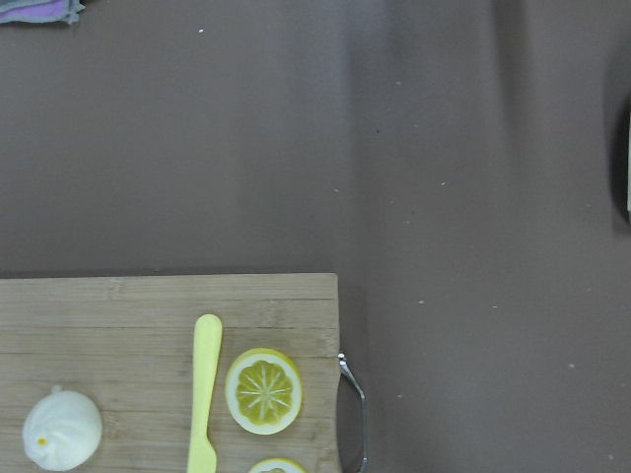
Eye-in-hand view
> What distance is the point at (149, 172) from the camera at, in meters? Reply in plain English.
The estimated depth of the point at (149, 172) from the camera is 0.403 meters.
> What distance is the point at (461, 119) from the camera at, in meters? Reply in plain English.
The estimated depth of the point at (461, 119) from the camera is 0.367 meters.
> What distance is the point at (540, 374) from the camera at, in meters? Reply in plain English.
The estimated depth of the point at (540, 374) from the camera is 0.343 meters.
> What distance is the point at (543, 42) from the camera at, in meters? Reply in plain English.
The estimated depth of the point at (543, 42) from the camera is 0.363 meters.
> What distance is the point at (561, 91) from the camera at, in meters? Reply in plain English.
The estimated depth of the point at (561, 91) from the camera is 0.357 meters.
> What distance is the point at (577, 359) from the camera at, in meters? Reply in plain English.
The estimated depth of the point at (577, 359) from the camera is 0.340 meters.
